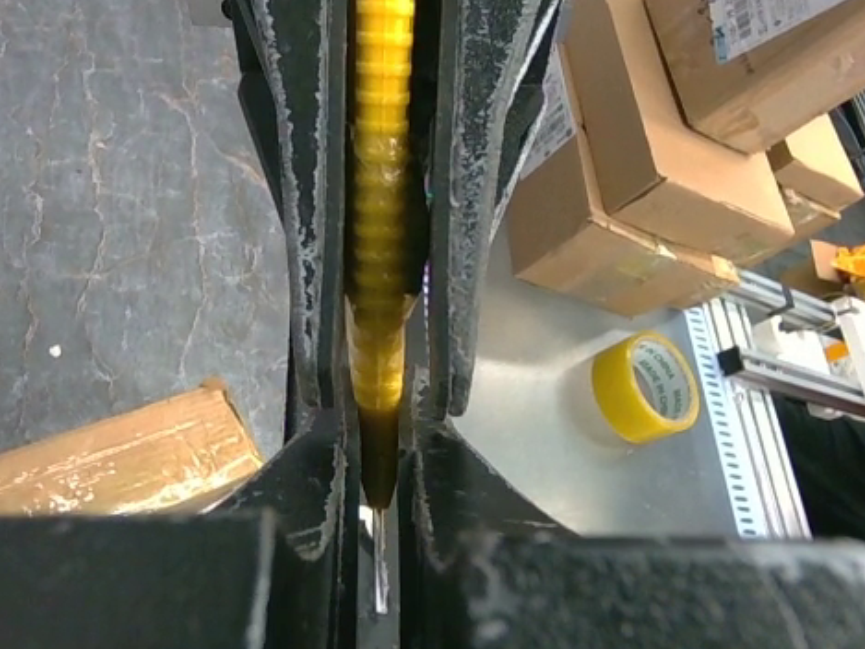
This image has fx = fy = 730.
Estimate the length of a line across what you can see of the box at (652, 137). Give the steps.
Real size ≈ 27.5 cm
Edge pixels: (571, 19), (737, 259)
Apparent size = √((737 − 571)² + (259 − 19)²) = 292 px
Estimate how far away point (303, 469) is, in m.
0.091
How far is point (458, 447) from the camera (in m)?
0.099
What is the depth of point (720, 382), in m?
0.784
